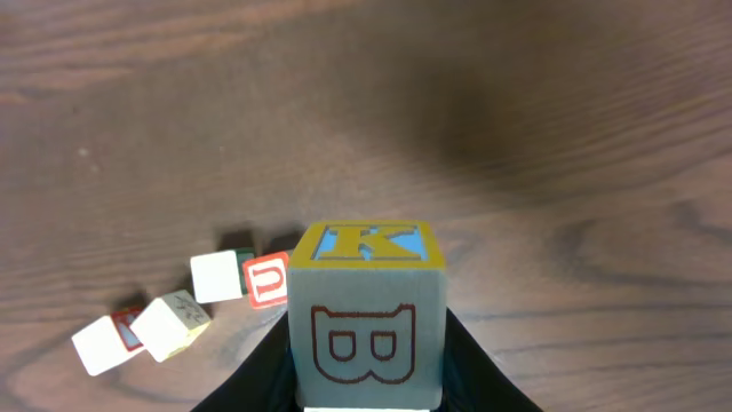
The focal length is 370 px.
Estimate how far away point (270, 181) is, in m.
0.264
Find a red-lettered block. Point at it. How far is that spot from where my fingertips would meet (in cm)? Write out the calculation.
Where the fingertips would meet: pixel (361, 340), depth ≈ 9.5 cm
Red-lettered block: pixel (265, 269), depth ≈ 22.9 cm
Ahead = object depth - fingertip depth = 22.9 - 9.5 = 13.4 cm
Right of the fingertips ≈ -6.0 cm
Down from the fingertips ≈ 0.5 cm
Total distance = sqrt(ahead^2 + right^2 + down^2) = sqrt(13.4^2 + (-6.0)^2 + 0.5^2) = 14.7 cm
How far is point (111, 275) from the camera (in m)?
0.279
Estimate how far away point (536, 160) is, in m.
0.239
